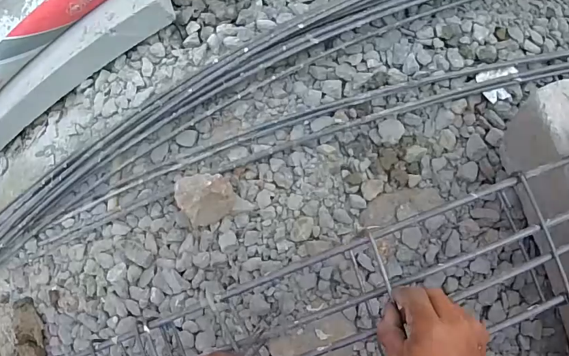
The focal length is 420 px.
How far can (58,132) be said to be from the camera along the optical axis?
735 mm

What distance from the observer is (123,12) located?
2.080 ft

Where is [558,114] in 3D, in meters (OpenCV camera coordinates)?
(0.294, -0.086, 0.387)

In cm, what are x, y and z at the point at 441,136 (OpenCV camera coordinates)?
(23.2, -6.9, 60.1)

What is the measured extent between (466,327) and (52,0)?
734mm

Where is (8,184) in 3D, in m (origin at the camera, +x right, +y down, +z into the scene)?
(-0.562, -0.019, 0.722)

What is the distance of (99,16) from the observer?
64.5 cm

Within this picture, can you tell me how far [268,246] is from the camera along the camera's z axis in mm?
591

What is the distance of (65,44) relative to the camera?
0.652 metres

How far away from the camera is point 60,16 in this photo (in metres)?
0.602

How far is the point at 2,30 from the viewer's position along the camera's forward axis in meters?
0.574

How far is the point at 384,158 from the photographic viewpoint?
0.603m

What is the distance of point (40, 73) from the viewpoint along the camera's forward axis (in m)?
0.657
